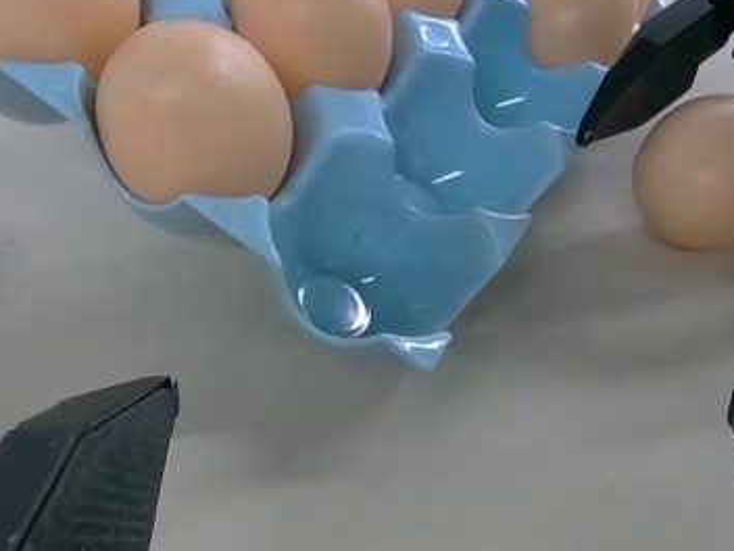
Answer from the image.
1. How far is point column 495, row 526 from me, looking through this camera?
about 0.149 meters
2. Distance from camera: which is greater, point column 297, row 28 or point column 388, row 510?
point column 297, row 28
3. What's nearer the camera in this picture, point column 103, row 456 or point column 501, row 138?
point column 103, row 456
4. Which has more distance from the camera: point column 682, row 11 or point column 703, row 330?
point column 682, row 11
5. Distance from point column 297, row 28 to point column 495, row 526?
about 0.108 meters
